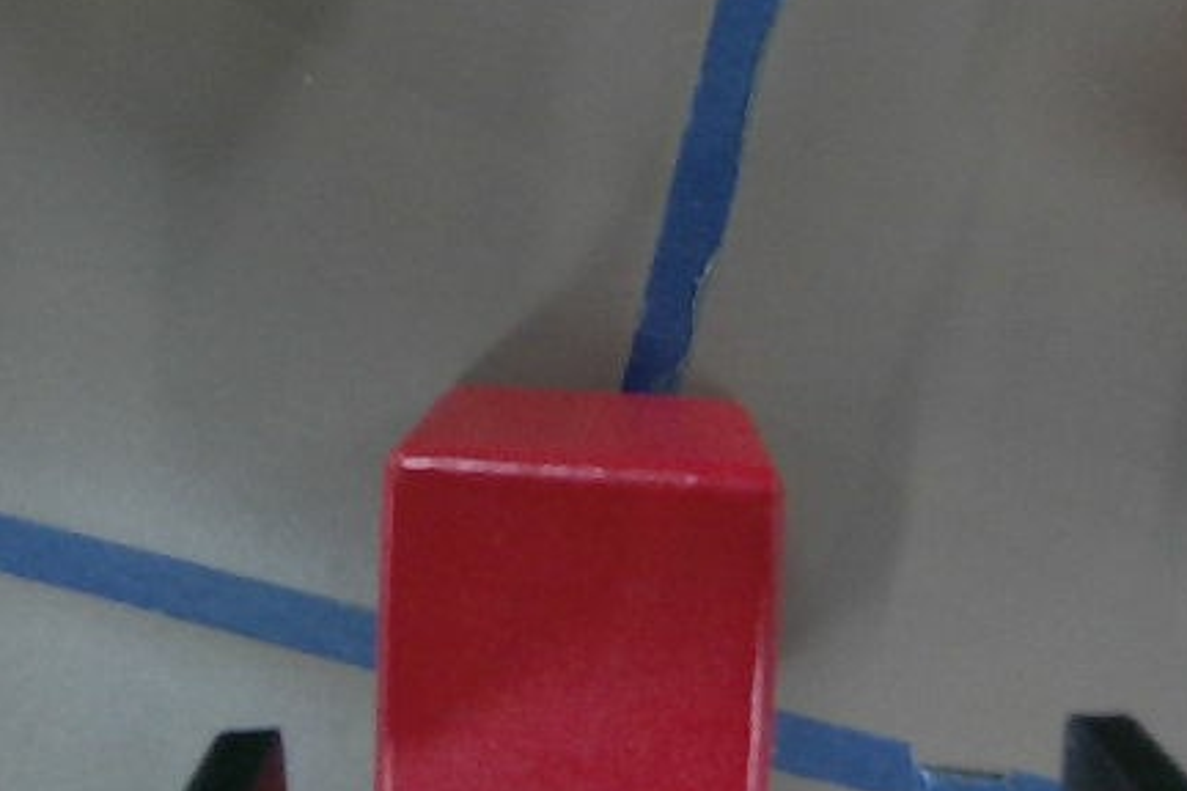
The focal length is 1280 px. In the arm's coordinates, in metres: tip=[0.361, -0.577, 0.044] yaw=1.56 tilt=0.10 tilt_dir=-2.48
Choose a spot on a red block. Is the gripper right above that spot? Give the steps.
Red block: pixel (581, 539)
Going straight down, the gripper lands at: (665, 751)
Gap right in the image ≈ -0.010 m
Gap up in the image ≈ 0.028 m
Image right, in the arm's axes = (cos(yaw), sin(yaw)) = (cos(1.56), sin(1.56)) = (0.011, 1.000)
Image up, in the arm's axes = (-sin(yaw), cos(yaw)) = (-1.000, 0.011)
Move = gap right * image right + gap up * image up = -0.010 * (0.011, 1.000) + 0.028 * (-1.000, 0.011) = (-0.028, -0.010) m
Target = tip + move = (0.361, -0.577) + (-0.028, -0.010) = (0.333, -0.587) m
Length of the move = sqrt((-0.028)^2 + (-0.010)^2) = 0.030 m
Lined up (within 0.02 m)? 0.030 >= 0.02, so no
